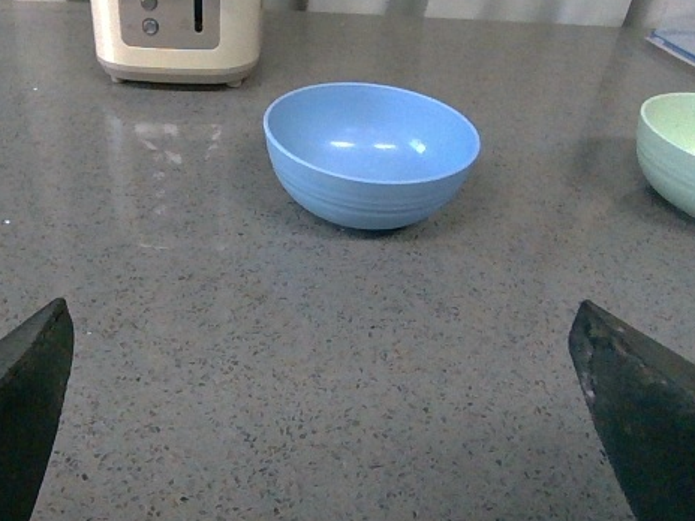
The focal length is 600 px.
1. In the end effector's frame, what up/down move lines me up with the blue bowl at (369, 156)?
The gripper should go 12 cm down.
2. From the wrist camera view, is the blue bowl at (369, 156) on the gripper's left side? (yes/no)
no
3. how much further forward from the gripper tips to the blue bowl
31 cm along the approach axis.
